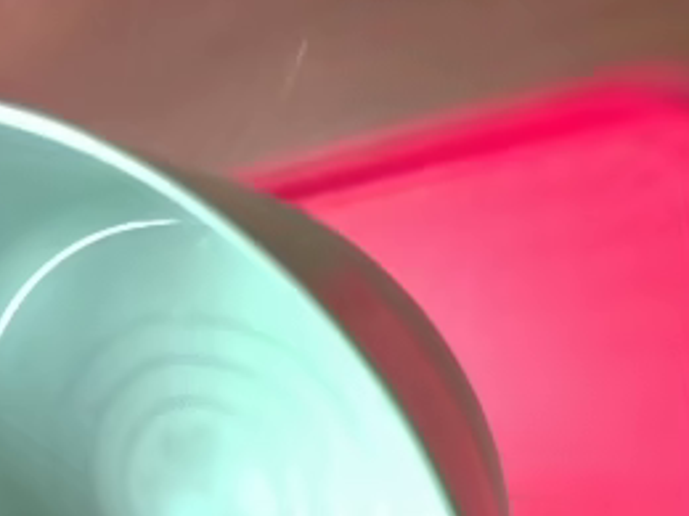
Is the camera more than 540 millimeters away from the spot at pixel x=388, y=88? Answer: No.
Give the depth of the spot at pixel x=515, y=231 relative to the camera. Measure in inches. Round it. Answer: 11 inches.
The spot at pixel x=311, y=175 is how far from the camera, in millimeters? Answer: 322 millimeters.
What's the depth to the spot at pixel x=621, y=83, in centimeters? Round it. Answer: 26 centimeters.
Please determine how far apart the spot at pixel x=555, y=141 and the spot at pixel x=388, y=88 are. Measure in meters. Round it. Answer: 0.07 meters.
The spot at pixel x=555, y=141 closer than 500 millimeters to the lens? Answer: Yes.
